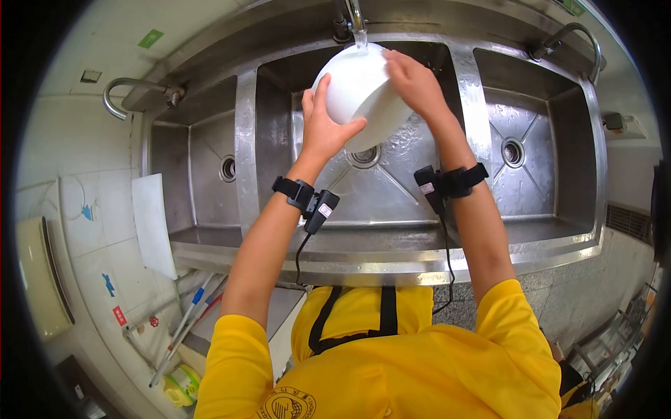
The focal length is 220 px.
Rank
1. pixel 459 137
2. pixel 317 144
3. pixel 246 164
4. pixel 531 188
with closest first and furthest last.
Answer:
pixel 459 137, pixel 317 144, pixel 246 164, pixel 531 188

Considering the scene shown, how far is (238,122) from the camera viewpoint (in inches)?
18.69

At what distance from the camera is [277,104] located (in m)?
0.591

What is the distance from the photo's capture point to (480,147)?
379mm

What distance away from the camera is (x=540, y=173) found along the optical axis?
0.532m

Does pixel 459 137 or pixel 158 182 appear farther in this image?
pixel 158 182

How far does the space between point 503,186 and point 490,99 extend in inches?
12.34

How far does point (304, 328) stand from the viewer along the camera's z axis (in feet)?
1.469

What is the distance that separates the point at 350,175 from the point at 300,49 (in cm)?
41.9

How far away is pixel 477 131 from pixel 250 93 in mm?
556

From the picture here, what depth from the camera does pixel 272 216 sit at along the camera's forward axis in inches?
10.45

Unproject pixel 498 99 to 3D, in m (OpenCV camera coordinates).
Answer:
(0.555, -0.402, 0.526)

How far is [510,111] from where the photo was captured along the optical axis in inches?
20.61

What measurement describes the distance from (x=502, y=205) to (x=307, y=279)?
0.677 meters

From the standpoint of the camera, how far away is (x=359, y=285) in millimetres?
502

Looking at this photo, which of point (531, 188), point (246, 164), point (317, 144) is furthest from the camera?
point (531, 188)

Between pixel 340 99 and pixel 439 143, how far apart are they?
15.4 cm

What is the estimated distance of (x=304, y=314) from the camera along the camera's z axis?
49.5 centimetres

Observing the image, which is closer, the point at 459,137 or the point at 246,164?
the point at 459,137

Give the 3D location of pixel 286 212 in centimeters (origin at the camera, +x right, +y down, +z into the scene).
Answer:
(-7.2, 0.0, 27.3)

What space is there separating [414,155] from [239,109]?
0.535 m

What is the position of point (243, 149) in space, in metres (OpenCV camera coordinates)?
(-0.248, -0.160, 0.486)
